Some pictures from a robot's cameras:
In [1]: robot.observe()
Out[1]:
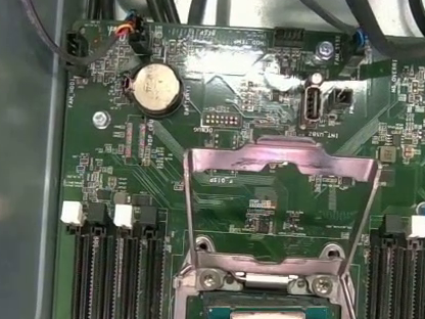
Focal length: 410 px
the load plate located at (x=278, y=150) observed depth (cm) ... 17.4
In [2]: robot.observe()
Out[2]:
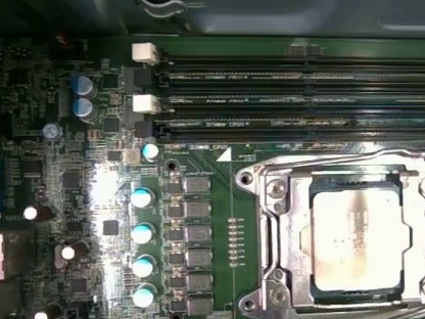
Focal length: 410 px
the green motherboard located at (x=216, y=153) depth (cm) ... 18.1
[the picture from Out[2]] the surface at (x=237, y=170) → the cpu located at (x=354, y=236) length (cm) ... 5.9
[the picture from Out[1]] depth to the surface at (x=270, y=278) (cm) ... 16.3
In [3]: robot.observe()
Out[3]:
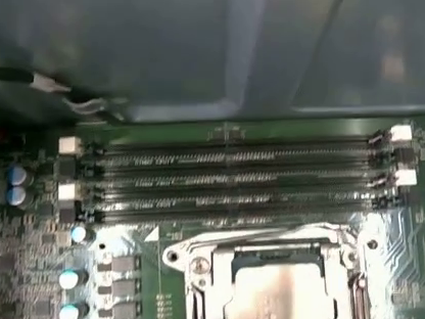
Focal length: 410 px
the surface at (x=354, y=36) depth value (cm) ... 12.9
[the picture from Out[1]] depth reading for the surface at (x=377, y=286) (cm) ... 16.3
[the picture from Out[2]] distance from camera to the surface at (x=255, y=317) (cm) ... 17.4
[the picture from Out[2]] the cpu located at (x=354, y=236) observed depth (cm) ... 17.0
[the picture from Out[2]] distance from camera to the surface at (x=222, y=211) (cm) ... 17.9
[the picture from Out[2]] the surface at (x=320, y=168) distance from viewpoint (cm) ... 17.7
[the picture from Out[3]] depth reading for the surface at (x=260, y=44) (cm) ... 13.3
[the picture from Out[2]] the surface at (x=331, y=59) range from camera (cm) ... 18.3
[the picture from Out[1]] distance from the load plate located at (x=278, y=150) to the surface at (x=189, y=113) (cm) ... 4.2
